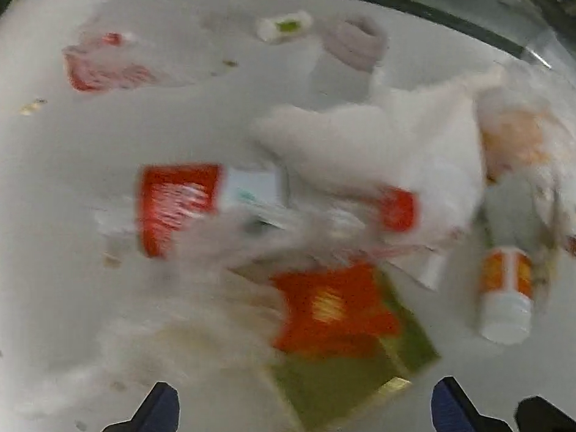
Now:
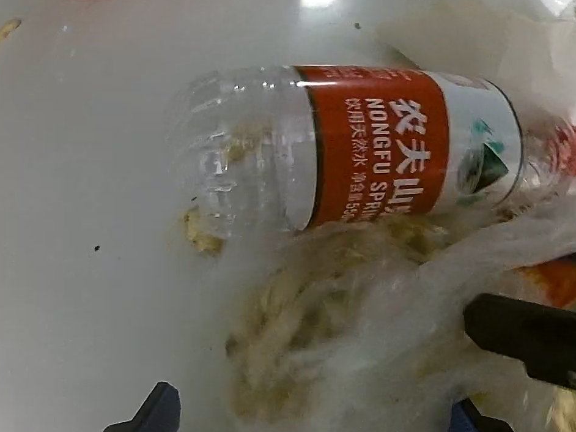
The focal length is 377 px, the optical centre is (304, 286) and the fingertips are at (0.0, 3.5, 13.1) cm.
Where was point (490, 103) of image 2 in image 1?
[261, 180]
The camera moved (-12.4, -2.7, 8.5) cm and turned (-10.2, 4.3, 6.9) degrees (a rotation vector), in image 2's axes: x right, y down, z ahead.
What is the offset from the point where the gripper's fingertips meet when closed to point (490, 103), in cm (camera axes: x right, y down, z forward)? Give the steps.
Same point in image 1: (261, 180)
Lens distortion: too large to triangulate
Depth ≈ 12.1 cm
Right of the camera ≈ 7.2 cm
Down from the camera ≈ -7.1 cm
From the fingertips = (right, down, depth) - fingertips = (7.2, -7.1, 12.1) - (0.0, 3.5, 13.1) = (7.2, -10.6, -1.0) cm
Would the fingertips close on that exact spot? no
